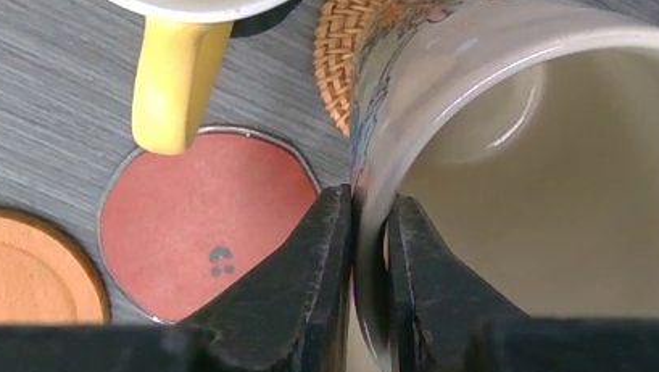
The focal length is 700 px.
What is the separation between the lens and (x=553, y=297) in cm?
18.7

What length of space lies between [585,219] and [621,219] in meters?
0.012

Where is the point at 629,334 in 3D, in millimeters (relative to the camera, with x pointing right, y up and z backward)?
(15, -7, -34)

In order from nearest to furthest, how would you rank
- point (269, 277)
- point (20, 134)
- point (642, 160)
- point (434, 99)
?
point (269, 277) < point (434, 99) < point (642, 160) < point (20, 134)

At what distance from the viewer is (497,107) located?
0.765ft

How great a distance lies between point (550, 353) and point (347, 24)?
23.7 cm

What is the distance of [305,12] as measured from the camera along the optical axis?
263 mm

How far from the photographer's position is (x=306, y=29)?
0.265 metres

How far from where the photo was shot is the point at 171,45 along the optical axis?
17.0 centimetres

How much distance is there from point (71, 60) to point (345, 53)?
102mm

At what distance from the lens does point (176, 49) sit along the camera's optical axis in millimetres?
171

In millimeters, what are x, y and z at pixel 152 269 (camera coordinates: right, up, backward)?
(-69, -32, -283)

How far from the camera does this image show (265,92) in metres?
0.270

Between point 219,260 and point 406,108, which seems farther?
point 219,260

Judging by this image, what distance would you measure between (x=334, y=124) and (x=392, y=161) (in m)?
0.151

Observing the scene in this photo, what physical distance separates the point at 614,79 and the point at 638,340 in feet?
0.560

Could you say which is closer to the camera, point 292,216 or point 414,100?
point 414,100

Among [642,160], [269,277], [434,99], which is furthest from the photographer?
[642,160]

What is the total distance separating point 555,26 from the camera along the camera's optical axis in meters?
0.125

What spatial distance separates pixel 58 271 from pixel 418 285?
219 millimetres

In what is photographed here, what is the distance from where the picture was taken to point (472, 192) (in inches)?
8.87

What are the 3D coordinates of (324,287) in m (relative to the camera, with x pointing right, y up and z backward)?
(0.000, -0.013, -0.093)

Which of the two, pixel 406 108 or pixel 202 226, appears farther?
pixel 202 226
